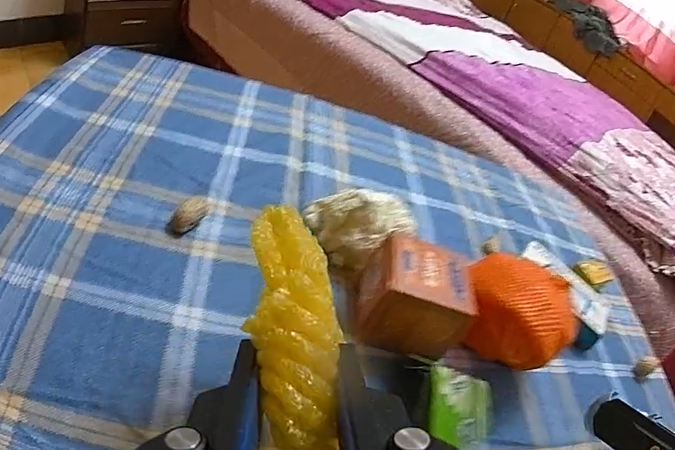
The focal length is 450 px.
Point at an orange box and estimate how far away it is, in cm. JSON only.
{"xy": [416, 298], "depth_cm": 20.4}
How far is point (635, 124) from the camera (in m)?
1.525
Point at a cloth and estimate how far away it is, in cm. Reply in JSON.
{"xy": [36, 318], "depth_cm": 17.6}
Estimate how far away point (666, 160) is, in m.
1.218
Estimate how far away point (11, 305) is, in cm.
17.6
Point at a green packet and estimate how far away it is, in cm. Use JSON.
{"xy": [461, 400], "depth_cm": 18.7}
